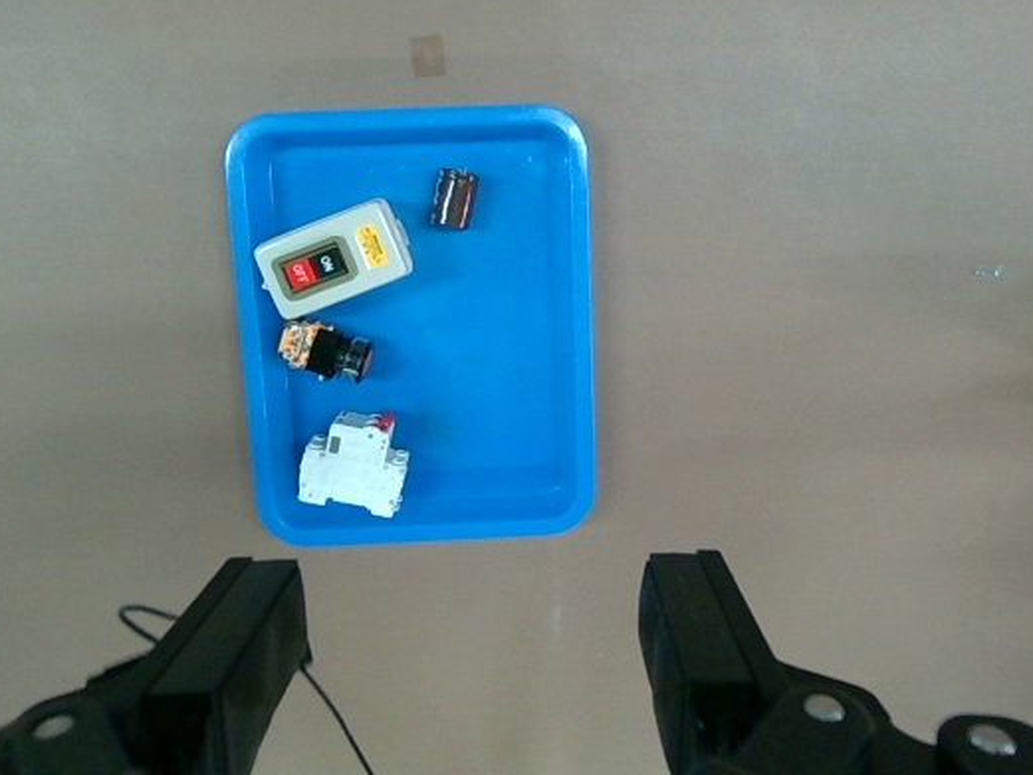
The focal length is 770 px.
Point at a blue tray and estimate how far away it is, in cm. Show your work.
Position in the image: (482, 373)
Edge pixels: (405, 111), (418, 539)
Size in pixels = √((418 − 405)² + (539 − 111)²) = 428 px
Real size ≈ 32.8 cm
Depth = focal length × real size ÷ size in pixels = 770 × 32.8 ÷ 428 = 59.0 cm
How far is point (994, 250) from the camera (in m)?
0.619
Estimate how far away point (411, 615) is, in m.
0.649
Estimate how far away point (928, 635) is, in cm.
67.4
